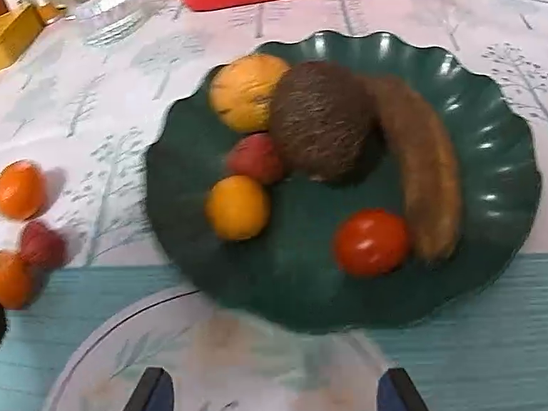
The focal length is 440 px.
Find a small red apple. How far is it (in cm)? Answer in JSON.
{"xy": [255, 158], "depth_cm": 24.1}
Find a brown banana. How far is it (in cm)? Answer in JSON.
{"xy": [423, 172], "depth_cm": 21.3}
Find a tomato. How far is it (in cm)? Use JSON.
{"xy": [372, 241], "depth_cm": 20.4}
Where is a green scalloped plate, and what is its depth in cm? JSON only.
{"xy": [501, 172], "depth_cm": 22.4}
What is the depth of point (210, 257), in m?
0.226
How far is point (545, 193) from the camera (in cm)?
23.4
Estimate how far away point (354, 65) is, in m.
0.300
